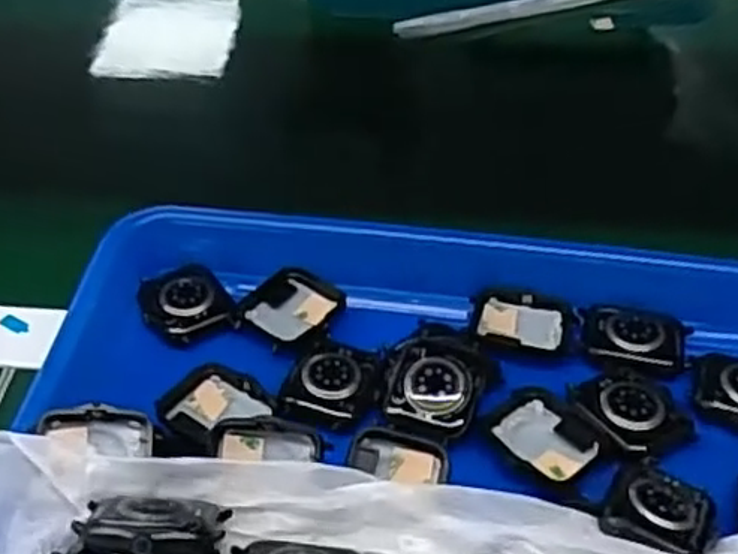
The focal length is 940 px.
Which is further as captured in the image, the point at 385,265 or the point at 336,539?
the point at 385,265

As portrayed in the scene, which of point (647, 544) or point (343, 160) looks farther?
point (343, 160)

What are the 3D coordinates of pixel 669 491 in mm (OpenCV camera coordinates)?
(108, 77, 342)

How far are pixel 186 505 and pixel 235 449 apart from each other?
0.111 feet

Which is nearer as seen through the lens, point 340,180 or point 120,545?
point 120,545

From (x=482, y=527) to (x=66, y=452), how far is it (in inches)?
5.81

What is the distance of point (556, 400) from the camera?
0.385 meters

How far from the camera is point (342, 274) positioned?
43.3cm

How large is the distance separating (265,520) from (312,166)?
3.235ft

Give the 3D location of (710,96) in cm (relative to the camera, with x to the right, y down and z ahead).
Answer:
(31.8, -16.8, 89.5)

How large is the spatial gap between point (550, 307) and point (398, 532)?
0.484 ft

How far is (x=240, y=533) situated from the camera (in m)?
0.315

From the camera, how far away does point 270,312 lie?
1.382ft

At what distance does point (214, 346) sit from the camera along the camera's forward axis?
0.399 m

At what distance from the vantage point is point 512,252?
438mm

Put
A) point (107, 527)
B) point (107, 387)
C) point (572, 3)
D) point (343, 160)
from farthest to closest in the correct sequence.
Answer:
point (343, 160) → point (572, 3) → point (107, 387) → point (107, 527)

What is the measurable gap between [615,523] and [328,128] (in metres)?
0.948

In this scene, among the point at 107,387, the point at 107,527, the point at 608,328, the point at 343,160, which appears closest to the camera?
the point at 107,527

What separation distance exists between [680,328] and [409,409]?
13.3 centimetres

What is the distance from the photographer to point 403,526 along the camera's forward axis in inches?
12.63

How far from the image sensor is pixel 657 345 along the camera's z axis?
0.407 meters

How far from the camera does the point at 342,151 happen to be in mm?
1235

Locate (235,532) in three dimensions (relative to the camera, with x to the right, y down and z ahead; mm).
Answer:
(-45, 87, 316)
